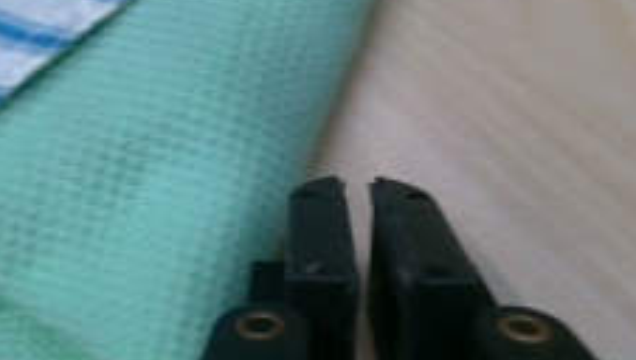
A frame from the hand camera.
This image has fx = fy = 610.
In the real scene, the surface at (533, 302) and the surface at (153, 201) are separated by 7 cm, point to point.
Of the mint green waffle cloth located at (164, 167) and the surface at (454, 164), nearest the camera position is the mint green waffle cloth located at (164, 167).
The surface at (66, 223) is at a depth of 9 cm.
